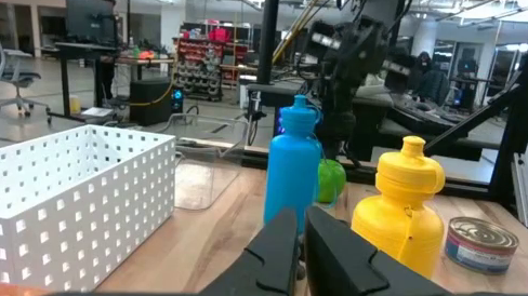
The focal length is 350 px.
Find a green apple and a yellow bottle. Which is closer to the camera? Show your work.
Green apple: at (332, 172), depth ≈ 61.5 cm
Yellow bottle: at (397, 224), depth ≈ 26.3 cm
Comparison: 26.3 < 61.5
Closer: yellow bottle
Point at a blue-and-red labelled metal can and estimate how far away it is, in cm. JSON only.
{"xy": [480, 246], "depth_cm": 44.9}
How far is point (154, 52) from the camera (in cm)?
490.0
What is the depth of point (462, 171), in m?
0.975
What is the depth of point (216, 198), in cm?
60.9
